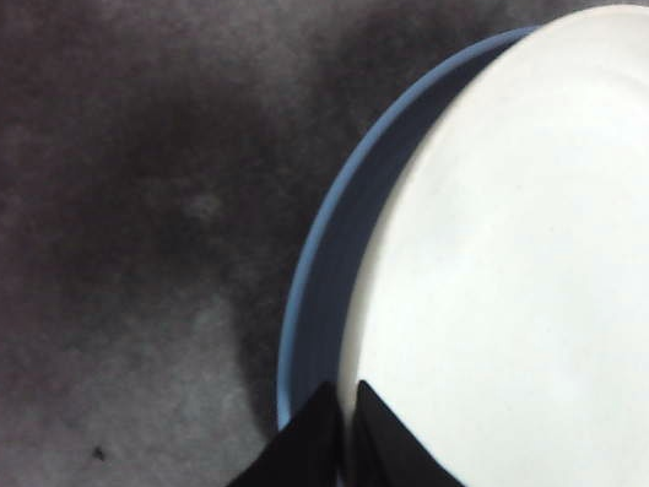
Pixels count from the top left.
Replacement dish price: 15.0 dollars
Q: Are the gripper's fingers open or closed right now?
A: The fingers look nearly closed, with their tips close together at the rim of the dish.
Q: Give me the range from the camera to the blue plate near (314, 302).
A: around 161 mm
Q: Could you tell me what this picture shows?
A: A white, round plate-like dish rests over a blue one on a dark, mottled surface, with black gripper tips at the bottom edge.
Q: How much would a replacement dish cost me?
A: 15.0 dollars
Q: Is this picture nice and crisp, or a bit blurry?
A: A bit blurry
